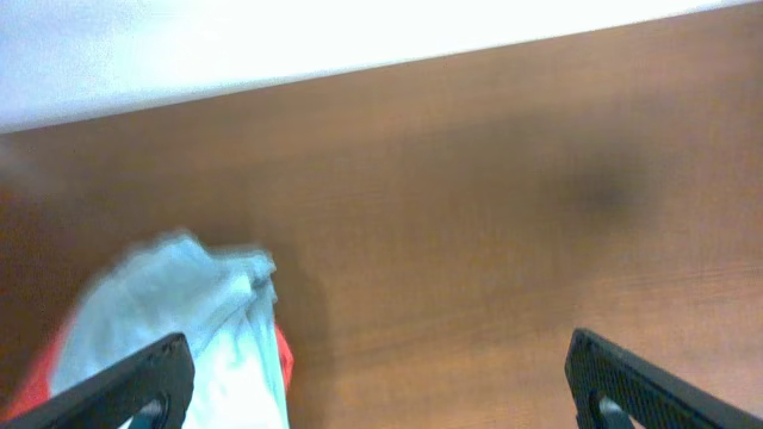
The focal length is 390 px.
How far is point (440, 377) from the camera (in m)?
0.352
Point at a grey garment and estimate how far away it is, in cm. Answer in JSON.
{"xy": [184, 290], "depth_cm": 33.6}
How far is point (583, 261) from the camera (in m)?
0.395
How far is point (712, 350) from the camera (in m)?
0.343
